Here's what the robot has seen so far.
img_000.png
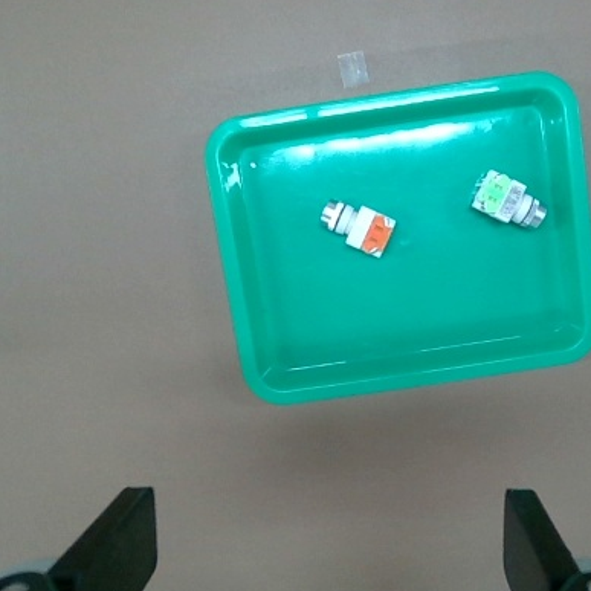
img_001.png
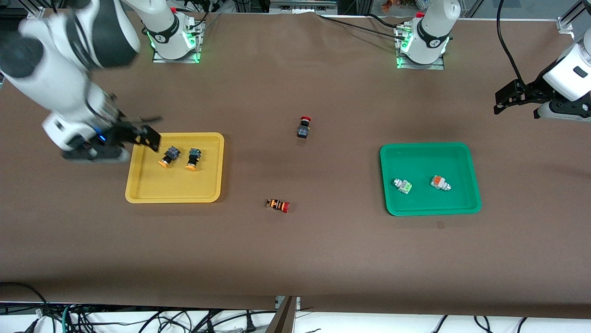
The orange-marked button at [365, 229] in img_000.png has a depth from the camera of 54.1 cm.
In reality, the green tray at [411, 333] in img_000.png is 33.5 cm wide.
